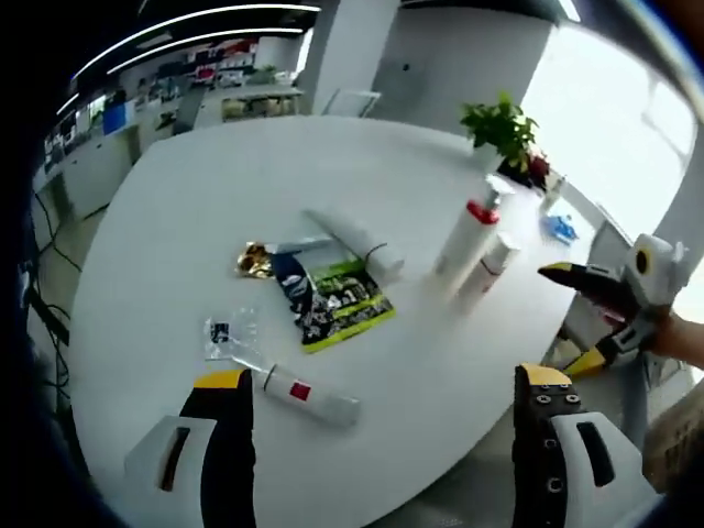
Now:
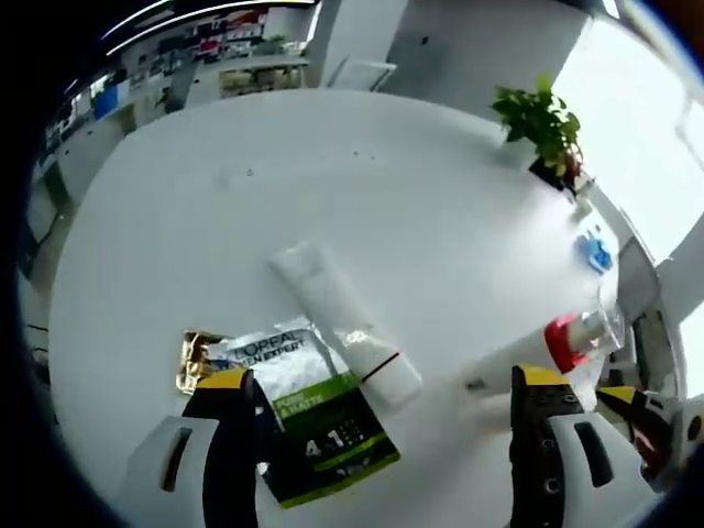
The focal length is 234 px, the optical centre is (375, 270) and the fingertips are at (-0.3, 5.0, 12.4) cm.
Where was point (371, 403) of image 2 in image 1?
[373, 276]
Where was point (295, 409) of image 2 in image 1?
[323, 276]
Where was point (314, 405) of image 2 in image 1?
[335, 274]
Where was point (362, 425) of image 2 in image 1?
[368, 288]
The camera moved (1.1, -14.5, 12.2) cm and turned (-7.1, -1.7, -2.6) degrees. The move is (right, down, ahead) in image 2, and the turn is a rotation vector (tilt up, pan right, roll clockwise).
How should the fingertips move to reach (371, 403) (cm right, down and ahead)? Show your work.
Match in image 1: (373, 276)
Lens distortion: too large to triangulate
Depth by eye: about 18.0 cm
Right of the camera: about -0.4 cm
Down from the camera: about 11.5 cm
From the fingertips = (right, down, depth) - fingertips = (-0.4, 11.5, 18.0) - (-0.3, 5.0, 12.4) = (-0.1, 6.5, 5.6) cm
Between the fingers? no
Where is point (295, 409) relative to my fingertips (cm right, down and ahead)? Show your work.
Match in image 1: (323, 276)
Lens distortion: too large to triangulate
Depth by eye: about 15.9 cm
Right of the camera: about -6.6 cm
Down from the camera: about 11.4 cm
From the fingertips = (right, down, depth) - fingertips = (-6.6, 11.4, 15.9) - (-0.3, 5.0, 12.4) = (-6.3, 6.4, 3.5) cm
Between the fingers? no
